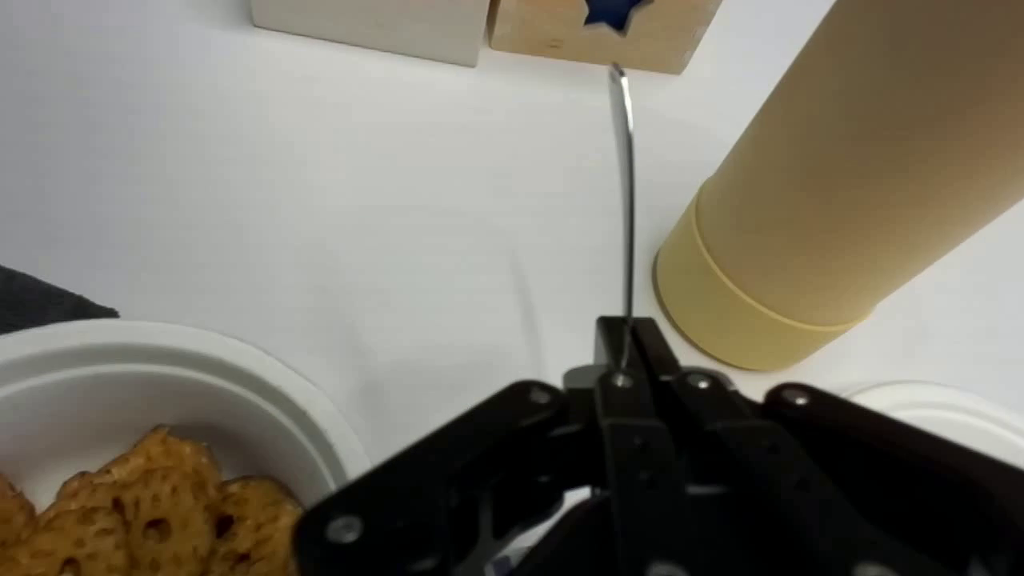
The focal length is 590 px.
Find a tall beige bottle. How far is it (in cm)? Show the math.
Pixel: (856, 191)
Edges: (763, 103), (957, 246)
Size in the image = √((957 - 763)² + (246 - 103)²) = 241 px
True size ≈ 8.6 cm
Depth = focal length × true size / size in the image = 590 × 8.6 / 241 = 21.1 cm
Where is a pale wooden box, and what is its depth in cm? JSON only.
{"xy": [548, 32], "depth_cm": 37.9}
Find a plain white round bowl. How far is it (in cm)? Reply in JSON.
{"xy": [257, 391], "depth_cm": 16.4}
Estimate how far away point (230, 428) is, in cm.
17.3
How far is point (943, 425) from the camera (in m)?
0.28
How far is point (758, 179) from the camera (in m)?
0.23
